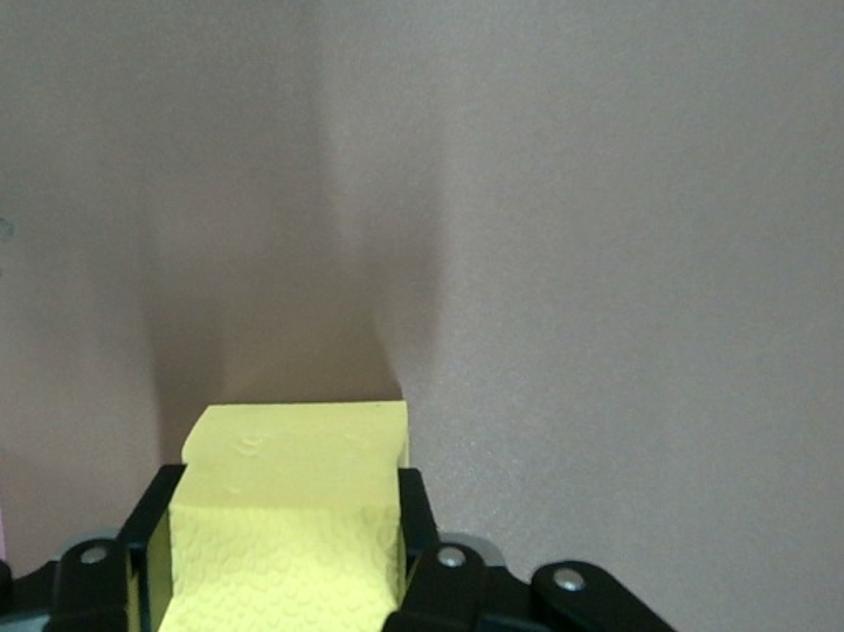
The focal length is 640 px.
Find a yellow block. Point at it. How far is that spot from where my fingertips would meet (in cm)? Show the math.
Where the fingertips would meet: at (288, 524), depth ≈ 16.4 cm
Yellow block: at (284, 507), depth ≈ 13.0 cm
Ahead = object depth - fingertip depth = 13.0 - 16.4 = -3.4 cm
Right of the fingertips ≈ 0.1 cm
Down from the fingertips ≈ -1.7 cm
Total distance = √(ahead² + right² + down²) = √((-3.4)² + 0.1² + (-1.7)²) = 3.8 cm
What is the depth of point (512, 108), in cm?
17.8
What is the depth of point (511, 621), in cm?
10.5
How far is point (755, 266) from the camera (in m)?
0.183
